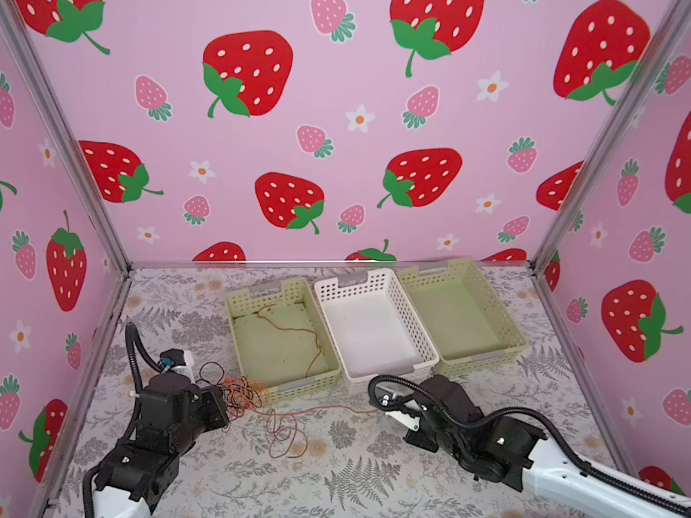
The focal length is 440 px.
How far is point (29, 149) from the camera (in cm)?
89.7
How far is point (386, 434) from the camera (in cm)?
92.0
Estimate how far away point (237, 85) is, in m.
0.899
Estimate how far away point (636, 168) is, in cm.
90.9
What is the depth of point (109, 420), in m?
0.941
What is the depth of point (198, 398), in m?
0.706
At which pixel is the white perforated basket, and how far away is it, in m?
(373, 332), 1.081 m
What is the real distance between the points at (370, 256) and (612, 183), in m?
0.590
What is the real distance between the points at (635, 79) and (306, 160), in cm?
68.9
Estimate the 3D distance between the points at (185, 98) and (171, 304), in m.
0.499
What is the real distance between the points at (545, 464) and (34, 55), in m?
1.092
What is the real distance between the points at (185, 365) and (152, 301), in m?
0.493
